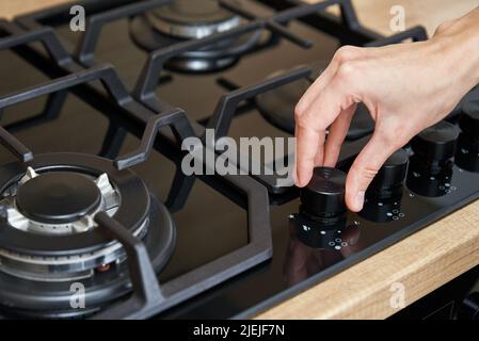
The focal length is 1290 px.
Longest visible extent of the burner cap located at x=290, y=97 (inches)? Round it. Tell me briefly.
Around 4 in, longest side.

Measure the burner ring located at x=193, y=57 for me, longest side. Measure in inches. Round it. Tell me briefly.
I make the burner ring located at x=193, y=57 about 5 in.

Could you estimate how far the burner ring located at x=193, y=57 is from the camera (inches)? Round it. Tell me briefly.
Maybe 46 in.

